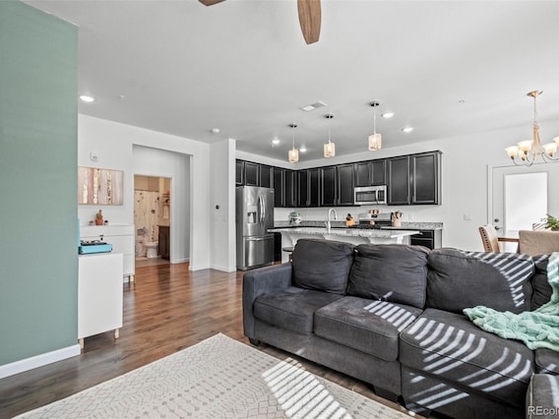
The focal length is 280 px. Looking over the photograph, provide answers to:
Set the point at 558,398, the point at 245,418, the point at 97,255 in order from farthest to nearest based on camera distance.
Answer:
the point at 97,255 > the point at 245,418 > the point at 558,398

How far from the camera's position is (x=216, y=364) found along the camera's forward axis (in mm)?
2143

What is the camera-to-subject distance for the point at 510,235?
5045 millimetres

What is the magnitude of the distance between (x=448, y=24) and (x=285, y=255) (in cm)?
371

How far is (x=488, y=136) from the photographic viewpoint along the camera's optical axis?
5.26m

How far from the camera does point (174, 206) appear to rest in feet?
22.1

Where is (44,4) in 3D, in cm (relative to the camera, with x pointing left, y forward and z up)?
(178, 210, 156)

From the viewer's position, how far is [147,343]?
2511mm

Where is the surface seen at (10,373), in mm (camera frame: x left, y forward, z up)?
(1951, 2001, -1187)

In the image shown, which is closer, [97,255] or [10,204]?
[10,204]

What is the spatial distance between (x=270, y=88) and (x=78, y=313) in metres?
3.02

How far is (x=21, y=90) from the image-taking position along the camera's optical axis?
2.08m

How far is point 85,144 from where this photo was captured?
4309 mm

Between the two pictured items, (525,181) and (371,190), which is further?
(371,190)

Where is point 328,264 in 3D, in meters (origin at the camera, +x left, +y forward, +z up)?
(-0.46, 2.65, -0.52)

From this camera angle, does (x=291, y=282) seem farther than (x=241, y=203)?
No

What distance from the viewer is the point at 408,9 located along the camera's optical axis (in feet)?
6.90

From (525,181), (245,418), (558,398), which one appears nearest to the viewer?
(558,398)

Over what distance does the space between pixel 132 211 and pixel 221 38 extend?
354 cm

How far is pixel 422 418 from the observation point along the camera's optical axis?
1.62m

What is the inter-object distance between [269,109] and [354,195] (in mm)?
3455

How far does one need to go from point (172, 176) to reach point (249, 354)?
516 cm

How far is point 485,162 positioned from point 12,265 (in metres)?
6.79
